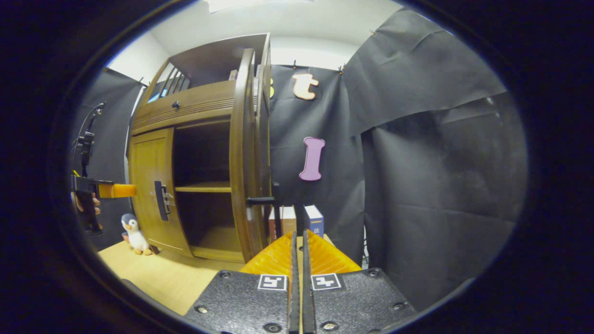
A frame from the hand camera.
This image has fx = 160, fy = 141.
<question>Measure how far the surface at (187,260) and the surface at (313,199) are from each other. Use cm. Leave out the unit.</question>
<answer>91.4</answer>
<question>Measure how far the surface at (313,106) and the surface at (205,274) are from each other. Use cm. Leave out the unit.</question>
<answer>130.5</answer>
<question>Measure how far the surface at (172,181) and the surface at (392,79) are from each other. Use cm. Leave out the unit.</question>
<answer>104.4</answer>
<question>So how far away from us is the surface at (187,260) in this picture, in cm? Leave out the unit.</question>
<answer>40.7</answer>
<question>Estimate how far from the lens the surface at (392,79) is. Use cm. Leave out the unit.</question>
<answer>55.0</answer>
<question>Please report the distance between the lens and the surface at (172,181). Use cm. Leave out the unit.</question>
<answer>36.9</answer>
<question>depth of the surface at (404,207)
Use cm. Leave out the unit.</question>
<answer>56.8</answer>
